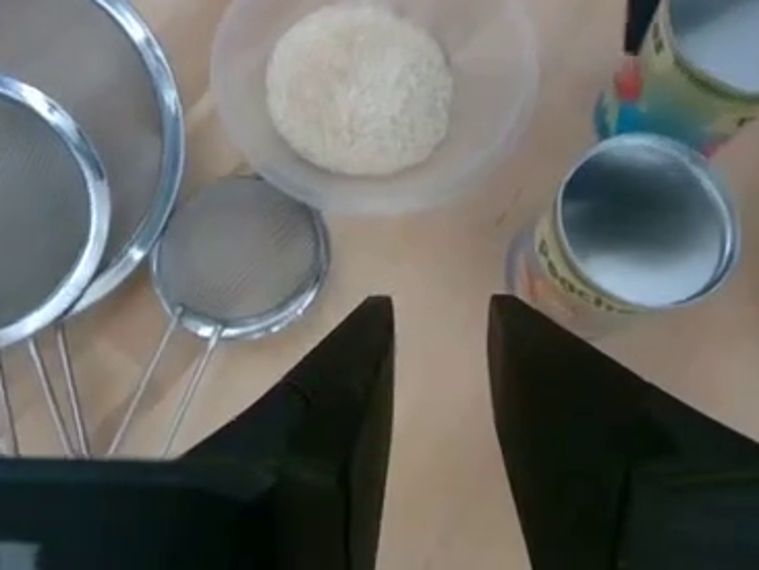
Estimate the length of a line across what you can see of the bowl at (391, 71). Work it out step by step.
Real size ≈ 15.4 cm
Opposite edges: (212, 71), (536, 71)
Size in the image = 536 − 212 = 324 px
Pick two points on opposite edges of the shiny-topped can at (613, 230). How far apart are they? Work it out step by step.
Real size ≈ 5.9 cm
Opposite edges: (560, 186), (698, 300)
Size in the image = √((698 − 560)² + (300 − 186)²) = 179 px
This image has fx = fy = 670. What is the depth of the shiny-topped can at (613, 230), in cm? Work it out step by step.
Distance = focal length × real size ÷ size in the image = 670 × 5.9 ÷ 179 = 22.1 cm
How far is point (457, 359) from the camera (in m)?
0.325
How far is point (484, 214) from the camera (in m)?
0.349
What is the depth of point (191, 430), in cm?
30.9
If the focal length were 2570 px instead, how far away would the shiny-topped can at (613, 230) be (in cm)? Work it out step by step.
Distance = focal length × real size ÷ size in the image = 2570 × 5.9 ÷ 179 = 84.7 cm
